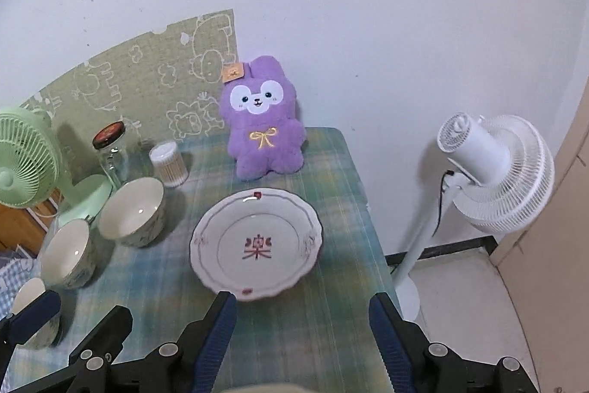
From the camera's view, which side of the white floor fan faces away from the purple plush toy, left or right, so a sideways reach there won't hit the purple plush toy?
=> right
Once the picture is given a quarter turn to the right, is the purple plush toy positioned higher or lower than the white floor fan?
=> higher
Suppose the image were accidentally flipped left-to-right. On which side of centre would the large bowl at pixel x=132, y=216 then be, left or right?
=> right
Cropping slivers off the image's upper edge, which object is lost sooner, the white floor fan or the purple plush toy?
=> the purple plush toy
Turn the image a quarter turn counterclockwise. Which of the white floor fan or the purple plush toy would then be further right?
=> the white floor fan
